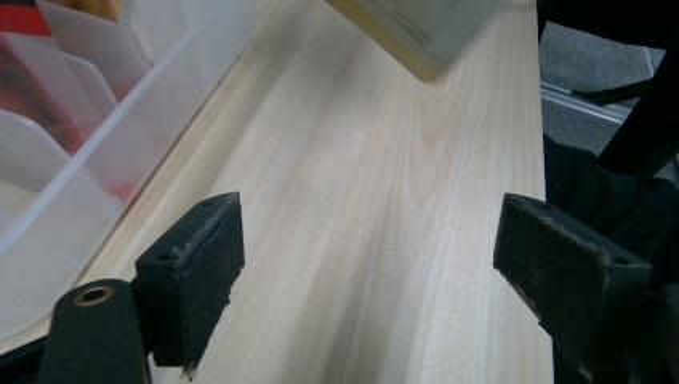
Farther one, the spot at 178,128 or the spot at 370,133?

The spot at 370,133.

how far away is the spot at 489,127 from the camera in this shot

Approx. 21.4cm.

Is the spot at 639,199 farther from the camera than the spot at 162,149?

Yes.

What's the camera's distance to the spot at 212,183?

Approx. 17.2cm.

